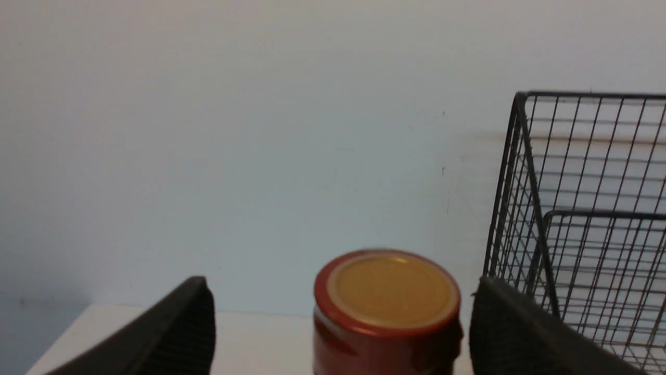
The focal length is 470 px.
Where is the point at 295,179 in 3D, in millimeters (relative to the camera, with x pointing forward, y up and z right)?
(396, 12, -33)

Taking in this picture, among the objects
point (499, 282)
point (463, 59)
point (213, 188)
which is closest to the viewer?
point (499, 282)

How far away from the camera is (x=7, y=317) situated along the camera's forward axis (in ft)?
1.636

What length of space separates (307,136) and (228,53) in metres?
0.086

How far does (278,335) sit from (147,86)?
0.254 meters

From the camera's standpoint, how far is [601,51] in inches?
12.97

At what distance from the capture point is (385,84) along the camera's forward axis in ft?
1.156

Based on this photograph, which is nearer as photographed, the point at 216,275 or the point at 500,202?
the point at 500,202

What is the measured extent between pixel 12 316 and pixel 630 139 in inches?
23.84

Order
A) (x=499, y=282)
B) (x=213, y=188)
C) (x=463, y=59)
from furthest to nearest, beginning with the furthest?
(x=213, y=188) > (x=463, y=59) > (x=499, y=282)

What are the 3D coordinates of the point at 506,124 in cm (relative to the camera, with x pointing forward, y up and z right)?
(35.9, 5.3, 13.0)

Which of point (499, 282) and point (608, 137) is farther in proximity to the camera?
point (608, 137)

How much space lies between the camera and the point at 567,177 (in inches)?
14.54

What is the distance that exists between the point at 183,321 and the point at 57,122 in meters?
0.365

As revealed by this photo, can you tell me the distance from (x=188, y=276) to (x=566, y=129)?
1.163 ft

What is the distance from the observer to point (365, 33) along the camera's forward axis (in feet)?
1.104

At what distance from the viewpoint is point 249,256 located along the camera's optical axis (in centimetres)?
43.6

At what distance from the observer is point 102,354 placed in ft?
0.257

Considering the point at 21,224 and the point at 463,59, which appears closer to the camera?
the point at 463,59

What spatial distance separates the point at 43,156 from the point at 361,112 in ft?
0.902

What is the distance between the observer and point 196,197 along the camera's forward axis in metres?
0.412

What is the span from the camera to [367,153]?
379 millimetres

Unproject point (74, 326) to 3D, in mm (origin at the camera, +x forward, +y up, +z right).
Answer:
(461, -130, -254)
